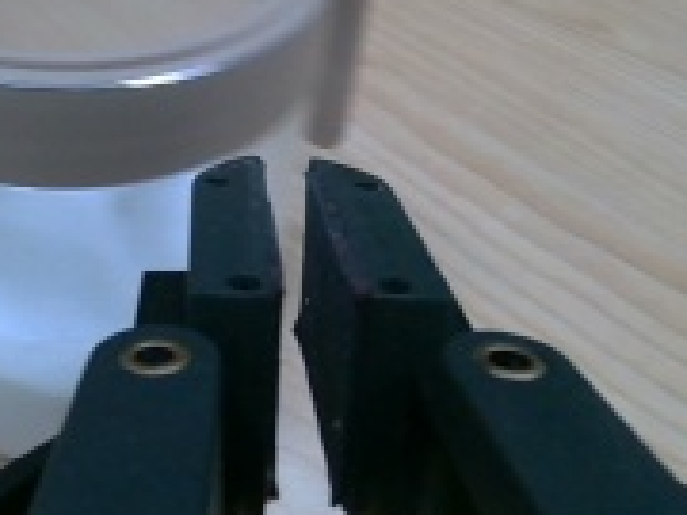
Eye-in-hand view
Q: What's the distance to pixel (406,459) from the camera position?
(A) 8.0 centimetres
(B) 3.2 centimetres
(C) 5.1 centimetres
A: (A)
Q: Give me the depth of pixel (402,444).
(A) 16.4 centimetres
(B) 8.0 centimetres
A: (B)
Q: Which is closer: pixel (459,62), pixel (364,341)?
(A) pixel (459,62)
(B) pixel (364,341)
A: (B)
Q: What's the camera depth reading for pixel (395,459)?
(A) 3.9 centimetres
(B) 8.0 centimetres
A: (B)
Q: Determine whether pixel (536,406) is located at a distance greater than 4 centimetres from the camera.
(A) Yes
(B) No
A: (A)
